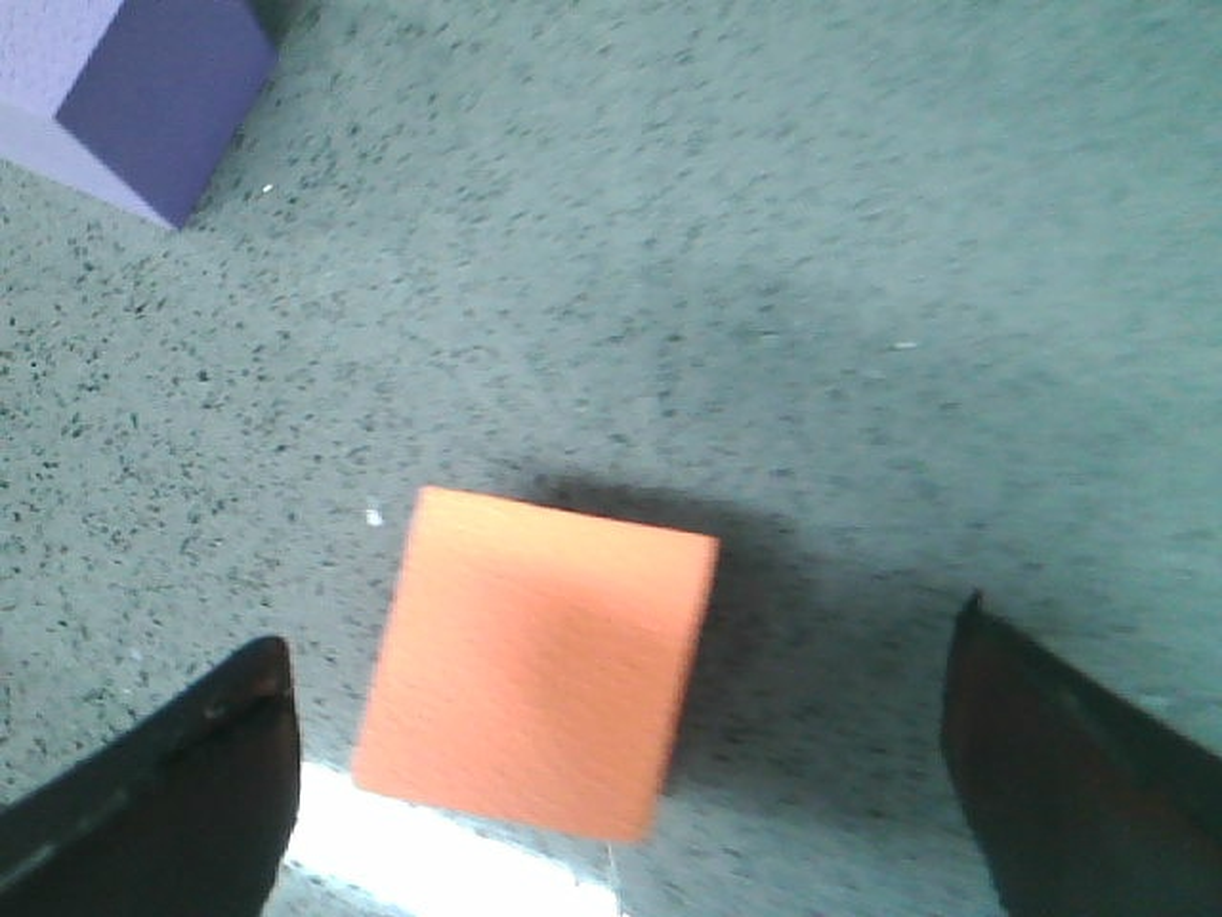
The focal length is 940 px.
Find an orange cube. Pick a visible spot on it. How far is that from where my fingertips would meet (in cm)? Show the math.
Where the fingertips would meet: at (629, 694), depth ≈ 11.7 cm
Orange cube: at (541, 639), depth ≈ 17.9 cm
Ahead = object depth - fingertip depth = 17.9 - 11.7 = 6.2 cm
Right of the fingertips ≈ -1.5 cm
Down from the fingertips ≈ 0.7 cm
Total distance = sqrt(ahead^2 + right^2 + down^2) = sqrt(6.2^2 + (-1.5)^2 + 0.7^2) = 6.4 cm
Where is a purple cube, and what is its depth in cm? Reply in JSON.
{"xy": [125, 94], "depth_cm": 22.1}
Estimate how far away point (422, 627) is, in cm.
18.0
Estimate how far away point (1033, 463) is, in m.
0.24
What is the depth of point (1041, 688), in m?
0.09
